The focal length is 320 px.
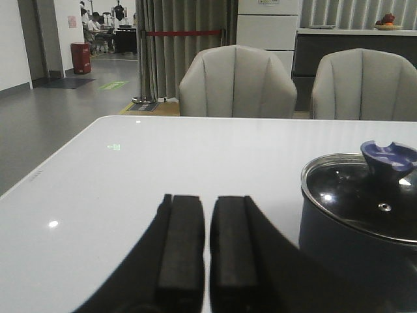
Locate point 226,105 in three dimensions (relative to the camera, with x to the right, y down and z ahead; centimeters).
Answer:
(7.7, -16.1, 140.7)

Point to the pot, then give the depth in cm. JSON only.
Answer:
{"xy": [338, 241], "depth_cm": 31.3}

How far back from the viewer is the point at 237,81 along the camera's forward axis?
1399mm

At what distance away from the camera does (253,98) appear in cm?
138.0

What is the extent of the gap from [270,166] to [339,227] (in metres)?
0.318

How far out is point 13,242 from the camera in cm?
40.3

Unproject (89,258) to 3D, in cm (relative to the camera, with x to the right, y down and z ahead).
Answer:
(-14.1, 13.8, 38.0)

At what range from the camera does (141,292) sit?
6.7 centimetres

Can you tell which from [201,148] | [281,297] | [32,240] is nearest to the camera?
[281,297]

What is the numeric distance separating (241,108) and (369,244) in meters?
1.143

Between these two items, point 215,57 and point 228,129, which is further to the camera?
point 215,57

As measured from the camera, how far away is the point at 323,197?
0.348 meters

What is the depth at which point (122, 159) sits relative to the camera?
635 mm

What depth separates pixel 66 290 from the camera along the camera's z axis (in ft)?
1.102

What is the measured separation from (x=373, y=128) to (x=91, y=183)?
2.328 ft

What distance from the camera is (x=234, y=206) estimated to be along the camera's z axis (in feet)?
0.348

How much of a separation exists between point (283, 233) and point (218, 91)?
102.1 cm

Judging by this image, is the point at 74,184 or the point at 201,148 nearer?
the point at 74,184
